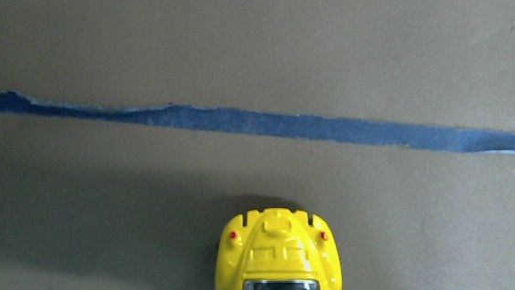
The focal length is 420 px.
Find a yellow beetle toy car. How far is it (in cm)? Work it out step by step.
Pixel: (278, 274)
Opposite edges: (217, 267), (340, 267)
Size in the image = 340 - 217 = 123 px
Physical size ~ 4.5 cm
Depth = focal length * physical size / size in the image = 420 * 4.5 / 123 = 15.4 cm
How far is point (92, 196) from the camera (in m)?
0.174
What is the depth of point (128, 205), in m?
0.174
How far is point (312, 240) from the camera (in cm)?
15.2
